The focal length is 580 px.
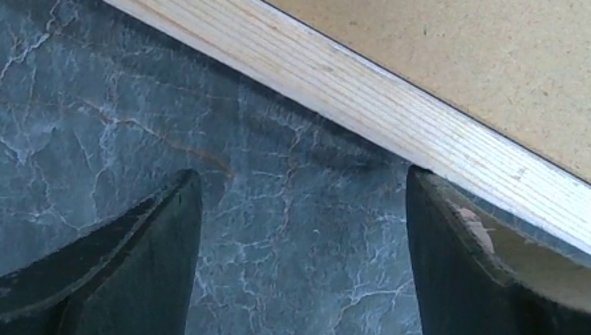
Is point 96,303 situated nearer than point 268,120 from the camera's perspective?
Yes

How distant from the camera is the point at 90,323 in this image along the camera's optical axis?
0.246 feet

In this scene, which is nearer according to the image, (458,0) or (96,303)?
(96,303)

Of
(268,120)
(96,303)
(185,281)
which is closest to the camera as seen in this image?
(96,303)

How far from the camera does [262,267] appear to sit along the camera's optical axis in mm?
167

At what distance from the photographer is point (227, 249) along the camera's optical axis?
16.3 centimetres

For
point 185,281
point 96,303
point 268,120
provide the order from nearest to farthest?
1. point 96,303
2. point 185,281
3. point 268,120

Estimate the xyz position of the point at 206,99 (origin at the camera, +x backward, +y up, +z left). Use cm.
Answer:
(-14.6, 1.8, 2.3)

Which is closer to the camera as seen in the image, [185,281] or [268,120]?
[185,281]

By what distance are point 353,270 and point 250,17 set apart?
0.261 ft

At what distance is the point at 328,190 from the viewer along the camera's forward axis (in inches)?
6.28

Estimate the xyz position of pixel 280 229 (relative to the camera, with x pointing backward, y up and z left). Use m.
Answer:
(-0.163, -0.017, 0.004)

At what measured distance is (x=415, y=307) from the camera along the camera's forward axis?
0.177 metres

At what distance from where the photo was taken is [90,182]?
15.2 cm

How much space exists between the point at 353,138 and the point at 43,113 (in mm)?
80

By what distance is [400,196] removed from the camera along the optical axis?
6.38 inches

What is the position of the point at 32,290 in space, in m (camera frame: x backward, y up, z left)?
(-0.077, -0.016, 0.034)

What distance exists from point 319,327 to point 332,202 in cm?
4.1

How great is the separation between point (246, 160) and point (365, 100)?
0.036 metres

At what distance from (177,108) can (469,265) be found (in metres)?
0.086

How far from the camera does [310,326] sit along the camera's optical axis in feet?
0.577

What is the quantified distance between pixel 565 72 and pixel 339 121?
5.9cm

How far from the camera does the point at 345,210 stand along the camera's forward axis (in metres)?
0.162
